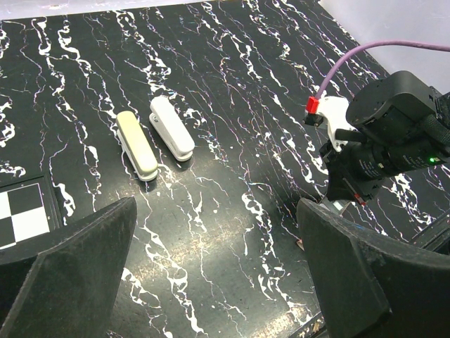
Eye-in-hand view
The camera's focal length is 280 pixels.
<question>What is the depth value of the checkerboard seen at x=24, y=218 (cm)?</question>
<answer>33.8 cm.</answer>
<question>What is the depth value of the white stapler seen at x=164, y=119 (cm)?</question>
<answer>43.3 cm.</answer>
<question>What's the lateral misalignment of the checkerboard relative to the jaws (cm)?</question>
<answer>Left by 24.2 cm.</answer>
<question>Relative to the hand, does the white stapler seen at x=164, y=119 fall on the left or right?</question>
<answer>Left.</answer>
